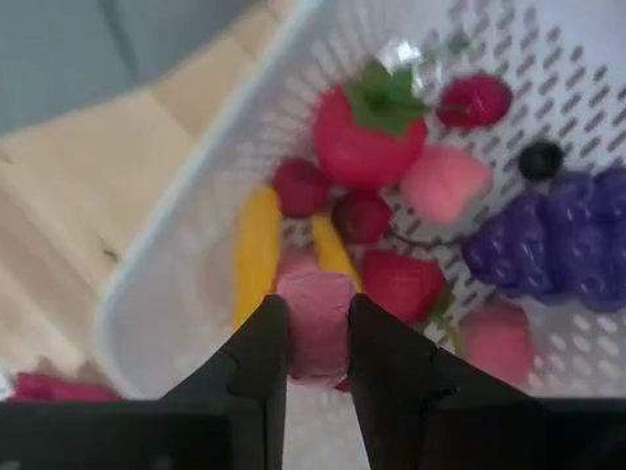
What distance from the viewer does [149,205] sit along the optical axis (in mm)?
199

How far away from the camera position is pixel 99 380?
0.22 m

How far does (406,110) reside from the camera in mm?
150

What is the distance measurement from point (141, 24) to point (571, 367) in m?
0.22

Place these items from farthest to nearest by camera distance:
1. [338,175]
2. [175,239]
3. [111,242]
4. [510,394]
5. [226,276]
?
[111,242]
[226,276]
[338,175]
[175,239]
[510,394]

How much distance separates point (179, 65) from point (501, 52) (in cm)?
13.1

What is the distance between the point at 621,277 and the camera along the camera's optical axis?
13.4 cm

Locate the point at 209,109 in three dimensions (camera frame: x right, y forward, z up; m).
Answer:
(-0.047, 0.186, 0.057)

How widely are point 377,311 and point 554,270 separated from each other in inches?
3.15

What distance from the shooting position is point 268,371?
0.219 feet

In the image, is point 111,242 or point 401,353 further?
point 111,242

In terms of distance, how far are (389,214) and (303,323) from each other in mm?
90

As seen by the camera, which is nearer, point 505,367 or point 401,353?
point 401,353

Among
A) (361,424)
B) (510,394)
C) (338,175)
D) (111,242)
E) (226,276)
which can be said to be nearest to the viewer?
(510,394)

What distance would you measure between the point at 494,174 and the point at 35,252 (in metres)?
0.23

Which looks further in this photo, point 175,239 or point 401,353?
point 175,239

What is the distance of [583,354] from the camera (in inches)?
6.36

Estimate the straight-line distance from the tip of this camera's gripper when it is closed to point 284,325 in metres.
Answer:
0.02

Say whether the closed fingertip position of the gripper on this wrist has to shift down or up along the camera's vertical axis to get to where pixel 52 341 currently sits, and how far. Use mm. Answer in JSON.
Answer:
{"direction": "down", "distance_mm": 41}

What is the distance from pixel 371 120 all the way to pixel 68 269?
0.17 meters

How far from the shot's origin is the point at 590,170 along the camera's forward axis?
169mm

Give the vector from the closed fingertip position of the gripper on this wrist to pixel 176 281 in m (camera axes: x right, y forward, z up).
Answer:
(-0.050, 0.041, 0.002)

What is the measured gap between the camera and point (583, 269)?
0.450 feet

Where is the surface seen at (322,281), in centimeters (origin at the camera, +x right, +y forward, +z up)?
(0.2, 10.3, -1.1)

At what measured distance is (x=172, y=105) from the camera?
7.41 inches

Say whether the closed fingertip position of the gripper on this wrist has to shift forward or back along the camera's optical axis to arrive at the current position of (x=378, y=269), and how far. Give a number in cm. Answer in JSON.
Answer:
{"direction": "forward", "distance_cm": 5.9}

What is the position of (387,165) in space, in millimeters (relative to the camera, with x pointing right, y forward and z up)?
(26, 156, 25)
